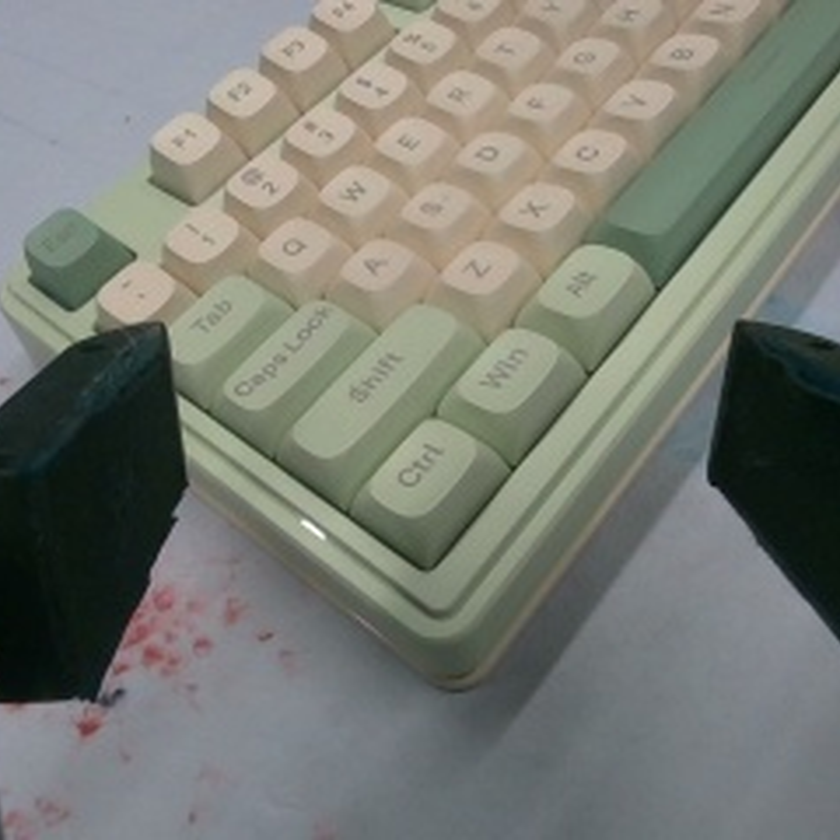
Along the image's vertical axis, the Ctrl key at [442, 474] is displaced from the keyboard at [449, 236] in this direction: down.
Toward the space bar, the Ctrl key must move in the image in this vertical direction: up.
For the keyboard at [449, 236] to get to the space bar, it must be dragged across the image to the right.
To place the space bar at the Ctrl key, the robot would have to move it horizontally to the left in the image.
